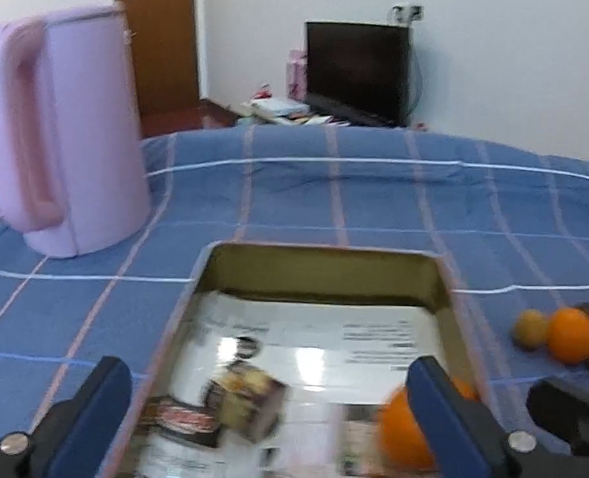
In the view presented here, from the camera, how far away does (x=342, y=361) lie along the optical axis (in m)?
0.224

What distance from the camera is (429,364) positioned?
10.4cm

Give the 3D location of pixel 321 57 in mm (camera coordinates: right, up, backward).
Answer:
(152, 955, -1926)

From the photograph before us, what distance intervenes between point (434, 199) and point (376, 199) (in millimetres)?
63

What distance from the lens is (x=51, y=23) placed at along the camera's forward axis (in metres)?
0.221

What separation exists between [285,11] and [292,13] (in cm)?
10.3

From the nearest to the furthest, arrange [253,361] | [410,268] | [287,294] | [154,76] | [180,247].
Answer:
[253,361] < [410,268] < [287,294] < [180,247] < [154,76]

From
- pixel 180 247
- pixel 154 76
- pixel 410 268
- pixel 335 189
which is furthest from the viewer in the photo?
pixel 154 76

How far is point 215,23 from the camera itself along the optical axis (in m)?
3.501

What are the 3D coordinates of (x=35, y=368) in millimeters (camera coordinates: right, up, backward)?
(-159, -79, -197)

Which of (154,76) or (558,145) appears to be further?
(154,76)

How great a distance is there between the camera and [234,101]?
351.3cm

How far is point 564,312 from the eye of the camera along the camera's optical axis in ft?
0.722

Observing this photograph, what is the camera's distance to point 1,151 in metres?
0.207

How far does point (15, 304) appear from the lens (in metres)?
0.248

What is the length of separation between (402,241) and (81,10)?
33.3 cm

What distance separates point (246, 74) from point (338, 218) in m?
3.148

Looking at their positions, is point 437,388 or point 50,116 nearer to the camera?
point 437,388

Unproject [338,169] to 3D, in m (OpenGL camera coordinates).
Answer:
(0.046, 0.072, -0.404)

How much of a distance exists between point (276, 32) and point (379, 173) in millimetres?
2598

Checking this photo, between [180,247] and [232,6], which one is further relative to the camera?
[232,6]

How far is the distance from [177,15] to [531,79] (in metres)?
3.694

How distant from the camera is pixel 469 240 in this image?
349 millimetres
